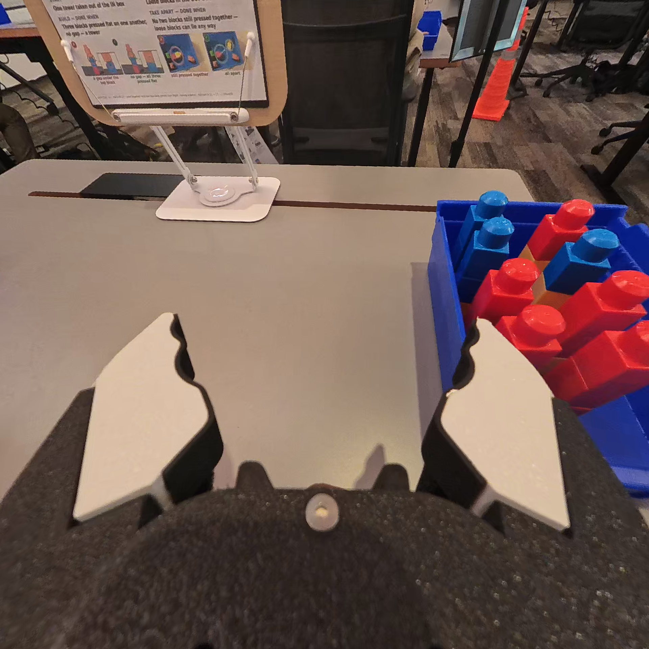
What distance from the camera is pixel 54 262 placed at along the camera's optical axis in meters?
0.463

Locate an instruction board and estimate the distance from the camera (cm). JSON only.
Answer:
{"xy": [164, 53], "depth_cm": 37.4}

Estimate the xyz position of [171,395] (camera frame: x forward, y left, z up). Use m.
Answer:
(0.076, 0.043, -0.020)

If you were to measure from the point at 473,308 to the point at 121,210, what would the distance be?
664 mm

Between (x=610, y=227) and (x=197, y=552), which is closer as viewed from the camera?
(x=197, y=552)

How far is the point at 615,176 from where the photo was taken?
5.745ft

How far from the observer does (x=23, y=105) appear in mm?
3437

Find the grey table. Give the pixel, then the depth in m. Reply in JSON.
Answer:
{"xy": [282, 298], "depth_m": 0.393}

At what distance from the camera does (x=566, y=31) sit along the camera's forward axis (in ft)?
10.124

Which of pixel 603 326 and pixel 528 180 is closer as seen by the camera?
pixel 603 326

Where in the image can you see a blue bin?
[443, 316]

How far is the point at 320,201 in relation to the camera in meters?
0.544

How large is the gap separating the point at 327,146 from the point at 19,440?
130.7cm

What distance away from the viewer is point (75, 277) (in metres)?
0.438

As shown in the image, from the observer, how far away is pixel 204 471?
70 mm

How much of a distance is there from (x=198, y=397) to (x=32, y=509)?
0.035m

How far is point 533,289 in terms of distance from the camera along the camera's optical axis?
0.990 ft

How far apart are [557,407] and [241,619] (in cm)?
8.7

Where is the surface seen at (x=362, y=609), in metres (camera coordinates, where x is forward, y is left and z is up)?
(0.039, -0.005, -0.041)

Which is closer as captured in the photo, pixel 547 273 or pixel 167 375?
pixel 167 375

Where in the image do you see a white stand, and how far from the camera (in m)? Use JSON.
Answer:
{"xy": [217, 201], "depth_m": 0.542}
